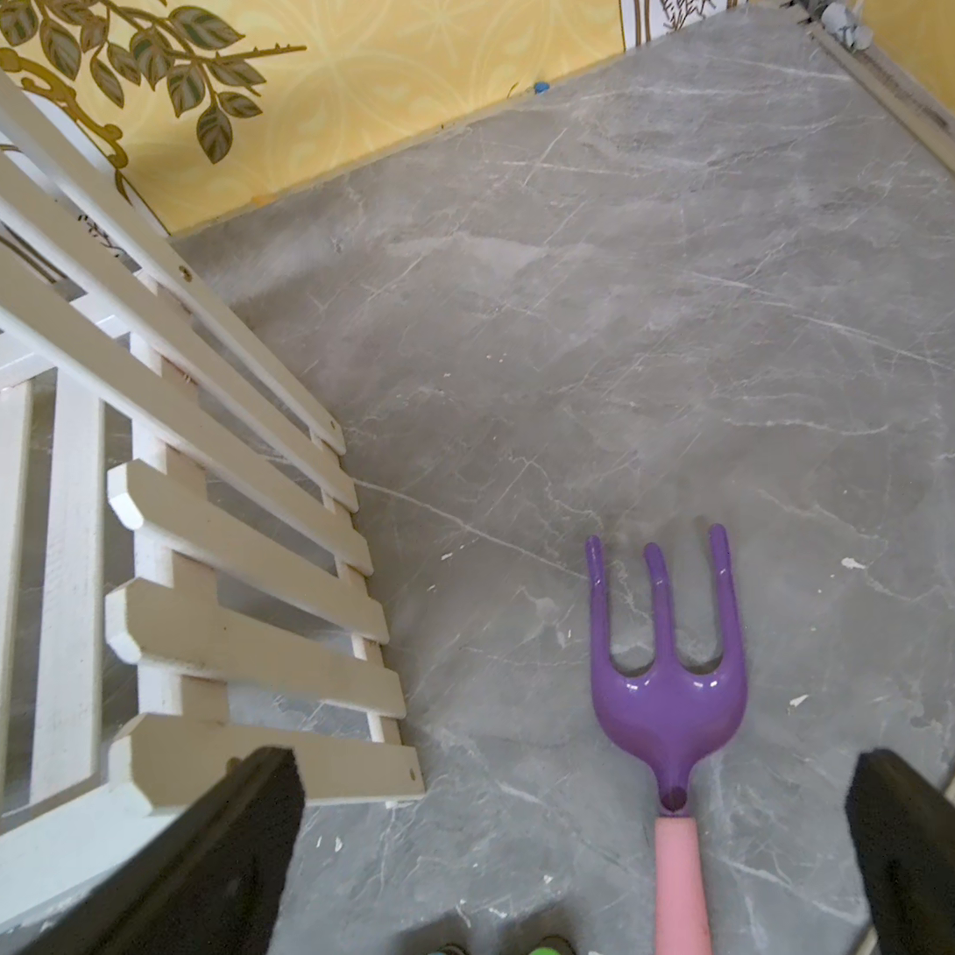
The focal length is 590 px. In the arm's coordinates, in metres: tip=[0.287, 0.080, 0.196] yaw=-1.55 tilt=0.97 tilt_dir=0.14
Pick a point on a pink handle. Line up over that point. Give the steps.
Pink handle: at (681, 901)
Spot straight below the gripper: (641, 785)
Offset right in the image ≈ 0.014 m
Offset up in the image ≈ -0.037 m
Image right, in the arm's axes = (cos(yaw), sin(yaw)) = (cos(-1.55), sin(-1.55)) = (0.021, -1.000)
Image up, in the arm's axes = (-sin(yaw), cos(yaw)) = (1.000, 0.021)
Move = offset right · image right + offset up · image up = 0.014 · (0.021, -1.000) + (-0.037) · (1.000, 0.021) = (-0.037, -0.015) m
Target = tip + move = (0.287, 0.080) + (-0.037, -0.015) = (0.250, 0.065) m
Length of the move = √((-0.037)² + (-0.015)²) = 0.040 m
Lined up before the move (within 0.02 m)? 0.040 ≥ 0.02, so no
